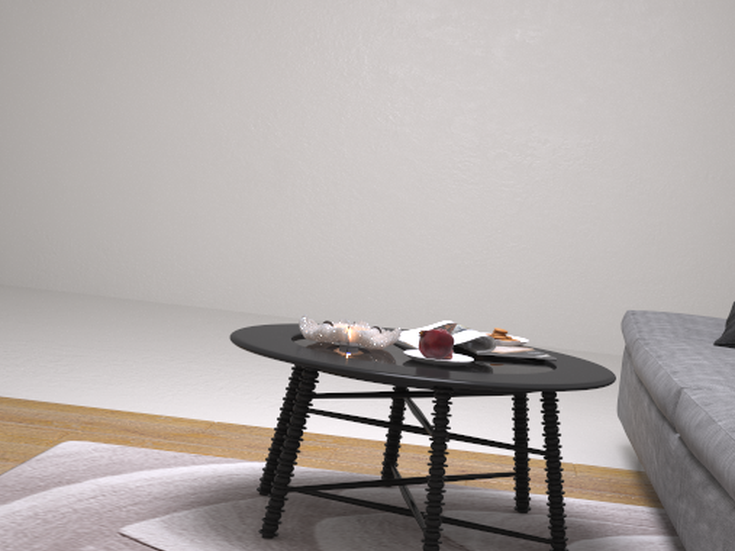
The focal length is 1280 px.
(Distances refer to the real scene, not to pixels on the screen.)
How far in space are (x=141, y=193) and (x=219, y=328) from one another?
1425 millimetres

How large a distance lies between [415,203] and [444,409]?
16.9 ft

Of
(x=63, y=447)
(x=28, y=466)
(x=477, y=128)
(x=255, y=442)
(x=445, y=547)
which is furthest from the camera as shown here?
(x=477, y=128)

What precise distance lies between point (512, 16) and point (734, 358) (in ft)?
15.0

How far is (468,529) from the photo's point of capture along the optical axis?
3.18 metres

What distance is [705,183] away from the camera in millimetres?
7716

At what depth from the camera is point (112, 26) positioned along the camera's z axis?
806 centimetres

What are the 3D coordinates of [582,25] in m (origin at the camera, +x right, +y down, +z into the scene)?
(1.31, -1.53, 7.75)

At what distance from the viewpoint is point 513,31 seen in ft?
25.6

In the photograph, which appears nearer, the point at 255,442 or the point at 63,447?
the point at 63,447

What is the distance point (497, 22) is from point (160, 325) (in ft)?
9.06

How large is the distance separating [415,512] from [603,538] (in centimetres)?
54

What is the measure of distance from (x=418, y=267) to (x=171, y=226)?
5.08ft

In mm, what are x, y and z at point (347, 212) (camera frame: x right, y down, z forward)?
(-122, -391, 7966)

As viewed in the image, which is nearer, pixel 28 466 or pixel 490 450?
pixel 28 466

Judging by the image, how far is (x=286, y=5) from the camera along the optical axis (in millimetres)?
7937

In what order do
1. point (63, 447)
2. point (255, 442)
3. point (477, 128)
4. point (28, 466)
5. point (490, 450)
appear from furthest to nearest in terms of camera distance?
point (477, 128), point (490, 450), point (255, 442), point (63, 447), point (28, 466)

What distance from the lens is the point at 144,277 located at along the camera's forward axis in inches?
320

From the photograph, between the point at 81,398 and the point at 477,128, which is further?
the point at 477,128

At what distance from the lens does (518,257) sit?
7863 mm

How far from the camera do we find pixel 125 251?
26.7ft

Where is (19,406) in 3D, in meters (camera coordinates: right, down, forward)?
(-1.12, 0.42, 4.27)

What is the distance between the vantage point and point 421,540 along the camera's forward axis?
2.80 metres
